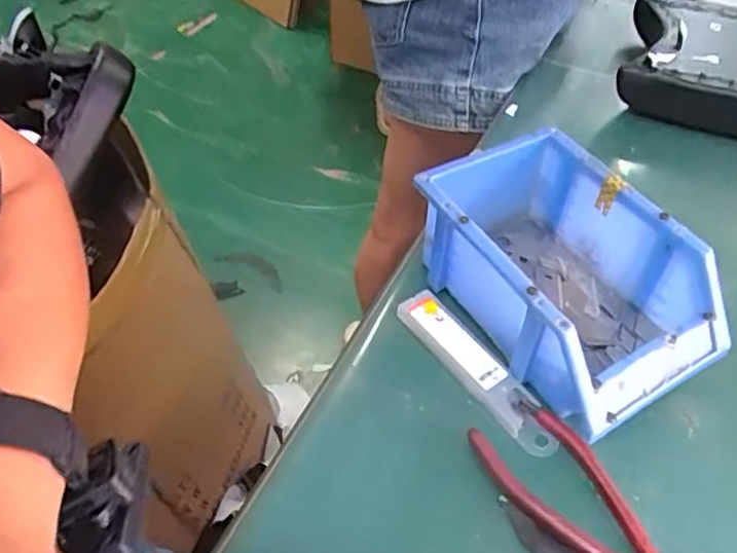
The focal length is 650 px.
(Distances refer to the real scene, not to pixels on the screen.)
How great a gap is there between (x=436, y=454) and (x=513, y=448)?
0.145 feet

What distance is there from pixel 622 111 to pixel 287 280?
3.014ft

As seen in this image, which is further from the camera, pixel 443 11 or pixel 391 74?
pixel 391 74

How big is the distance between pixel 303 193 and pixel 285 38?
0.694 metres

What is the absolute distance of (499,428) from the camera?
14.65 inches

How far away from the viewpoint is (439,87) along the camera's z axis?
63.1 cm

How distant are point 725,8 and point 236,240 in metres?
1.046

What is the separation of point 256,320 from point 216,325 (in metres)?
0.458

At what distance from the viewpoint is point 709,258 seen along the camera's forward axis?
366 millimetres

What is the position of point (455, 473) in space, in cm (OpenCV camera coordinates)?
(4.8, 10.9, 35.6)

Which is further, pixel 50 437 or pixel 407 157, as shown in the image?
pixel 407 157

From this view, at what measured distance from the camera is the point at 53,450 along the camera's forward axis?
10.15 inches

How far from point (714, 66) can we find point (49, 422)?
573 millimetres

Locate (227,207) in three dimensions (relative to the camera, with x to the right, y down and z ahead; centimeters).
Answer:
(-32.0, -15.8, 150.4)

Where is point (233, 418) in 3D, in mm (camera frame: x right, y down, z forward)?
(-193, 205, 951)

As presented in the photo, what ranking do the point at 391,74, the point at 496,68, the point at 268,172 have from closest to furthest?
the point at 496,68, the point at 391,74, the point at 268,172

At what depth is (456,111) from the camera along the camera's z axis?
0.621m

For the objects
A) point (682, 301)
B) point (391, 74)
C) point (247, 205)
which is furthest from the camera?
point (247, 205)

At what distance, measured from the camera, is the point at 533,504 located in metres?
0.336

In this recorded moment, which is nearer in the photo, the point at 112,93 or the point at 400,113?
the point at 400,113

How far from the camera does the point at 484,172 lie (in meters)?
0.488

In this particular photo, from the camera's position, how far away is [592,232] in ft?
1.447

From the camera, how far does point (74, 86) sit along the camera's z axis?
0.755 metres
